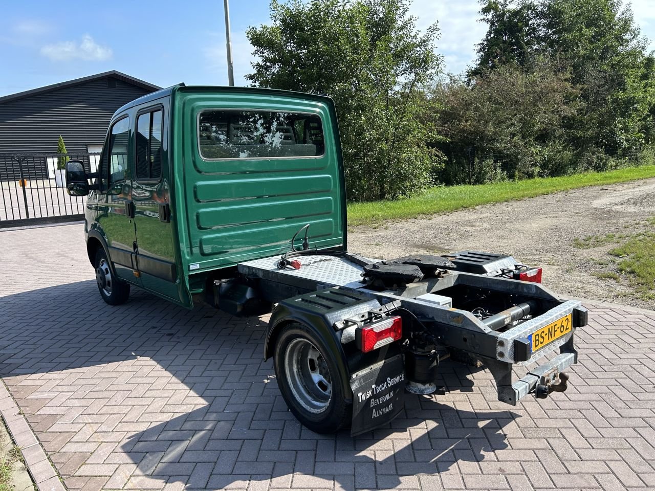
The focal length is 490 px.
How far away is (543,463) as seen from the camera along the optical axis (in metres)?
2.95

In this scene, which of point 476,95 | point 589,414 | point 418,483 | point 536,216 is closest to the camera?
point 418,483

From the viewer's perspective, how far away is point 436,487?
277 cm

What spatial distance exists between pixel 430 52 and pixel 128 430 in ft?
53.5

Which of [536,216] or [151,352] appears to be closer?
[151,352]

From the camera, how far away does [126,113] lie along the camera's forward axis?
17.6 feet

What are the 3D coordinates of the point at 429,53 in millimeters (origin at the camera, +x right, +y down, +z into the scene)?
(3507, -6634, 16781)

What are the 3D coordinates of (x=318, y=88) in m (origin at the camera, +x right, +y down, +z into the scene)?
(-0.31, -5.15, 15.91)

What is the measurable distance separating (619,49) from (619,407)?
33.4 metres

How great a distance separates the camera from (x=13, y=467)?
3.14 meters

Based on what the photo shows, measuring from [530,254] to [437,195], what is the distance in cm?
960

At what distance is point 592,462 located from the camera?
294 centimetres

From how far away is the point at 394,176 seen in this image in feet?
54.1

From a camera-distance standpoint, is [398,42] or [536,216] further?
[398,42]

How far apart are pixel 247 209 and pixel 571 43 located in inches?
1236

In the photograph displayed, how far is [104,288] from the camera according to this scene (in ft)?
22.1

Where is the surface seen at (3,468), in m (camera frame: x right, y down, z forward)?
(-2.05, 1.42, 3.08)

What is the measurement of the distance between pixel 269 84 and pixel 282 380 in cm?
1480

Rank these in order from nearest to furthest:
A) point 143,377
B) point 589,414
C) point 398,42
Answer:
point 589,414 < point 143,377 < point 398,42

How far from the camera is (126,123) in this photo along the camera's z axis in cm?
536

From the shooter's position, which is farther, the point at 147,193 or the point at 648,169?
the point at 648,169

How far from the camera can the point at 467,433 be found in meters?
3.32

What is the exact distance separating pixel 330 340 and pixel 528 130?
75.2 feet
